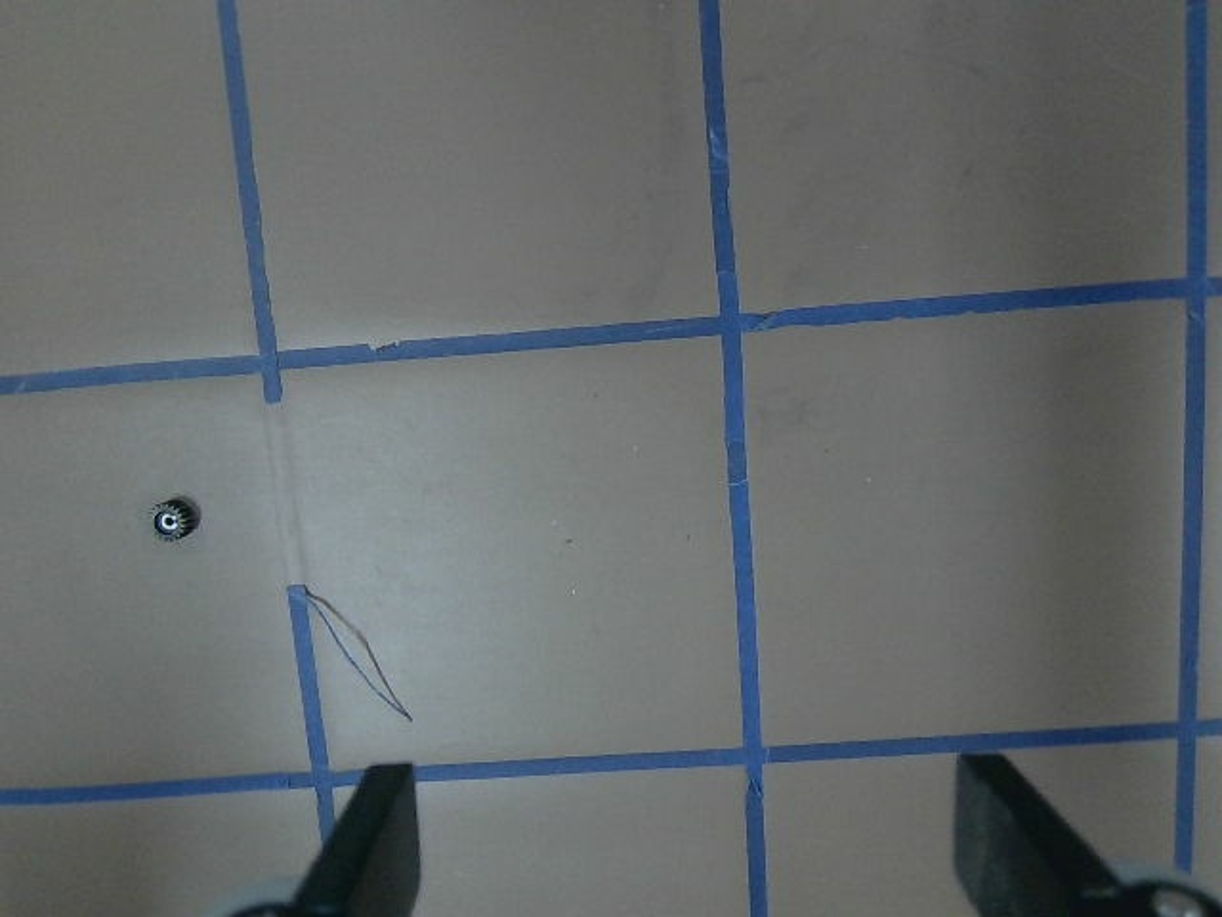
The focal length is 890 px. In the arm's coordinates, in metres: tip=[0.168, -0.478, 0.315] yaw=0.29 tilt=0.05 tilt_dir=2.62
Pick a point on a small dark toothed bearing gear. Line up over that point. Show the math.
Small dark toothed bearing gear: pixel (176, 516)
Spot straight below the gripper: (661, 521)
Gap right in the picture ~ -0.265 m
Gap up in the picture ~ 0.007 m
Picture right, in the arm's axes = (cos(yaw), sin(yaw)) = (cos(0.29), sin(0.29)) = (0.958, 0.286)
Picture up, in the arm's axes = (-sin(yaw), cos(yaw)) = (-0.286, 0.958)
Move = gap right * picture right + gap up * picture up = -0.265 * (0.958, 0.286) + 0.007 * (-0.286, 0.958) = (-0.256, -0.069) m
Target = tip + move = (0.168, -0.478) + (-0.256, -0.069) = (-0.088, -0.547) m
Distance to move = sqrt((-0.256)**2 + (-0.069)**2) = 0.265 m
Lined up already (within 0.02 m)? 0.265 >= 0.02, so no
